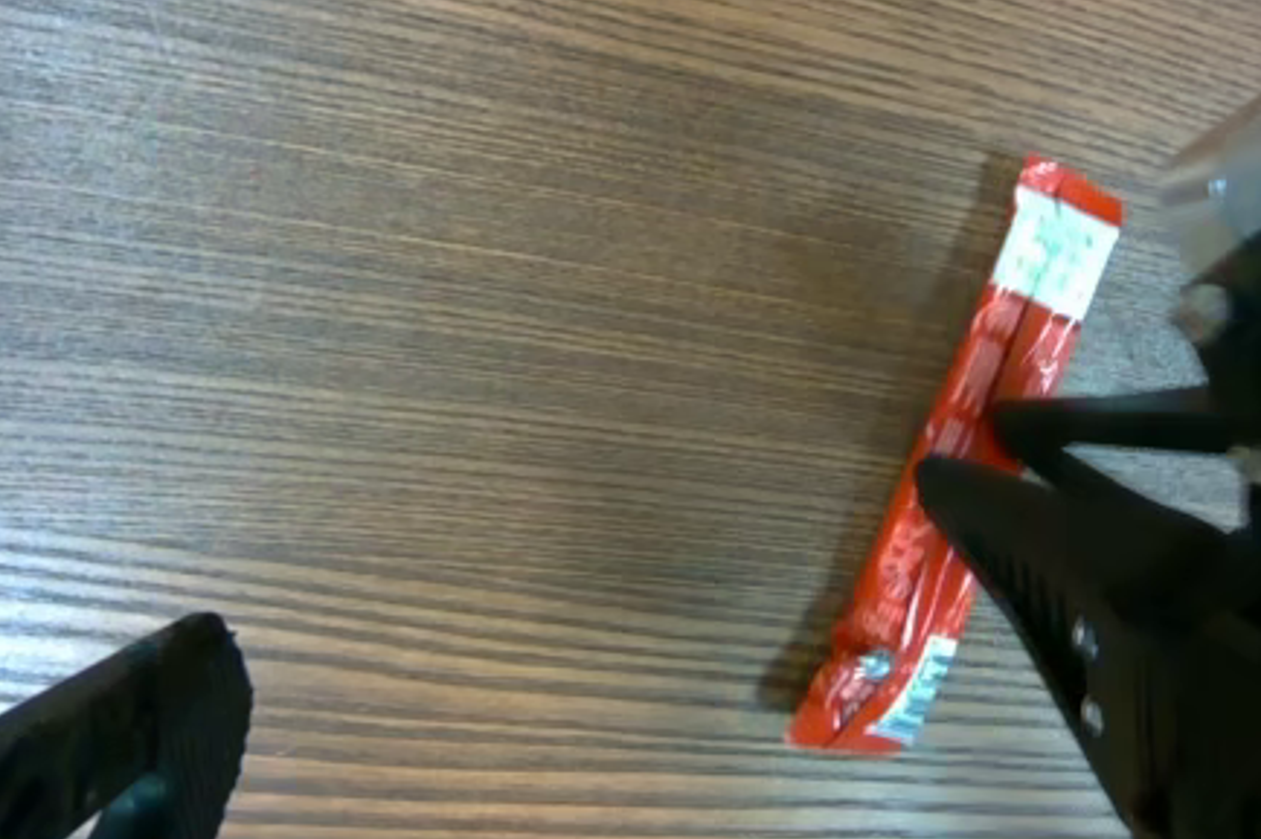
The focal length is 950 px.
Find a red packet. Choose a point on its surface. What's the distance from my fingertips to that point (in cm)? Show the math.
Where the fingertips would meet: pixel (706, 666), depth ≈ 9.5 cm
Red packet: pixel (861, 718), depth ≈ 23.0 cm
Forward = object depth − fingertip depth = 23.0 − 9.5 = 13.5 cm
Right of the fingertips ≈ 3.7 cm
Down from the fingertips ≈ 6.1 cm
Distance = √(forward² + right² + down²) = √(13.5² + 3.7² + 6.1²) = 15.3 cm
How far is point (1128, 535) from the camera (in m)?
0.151
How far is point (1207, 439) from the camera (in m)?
0.173
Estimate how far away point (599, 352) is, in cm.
21.0
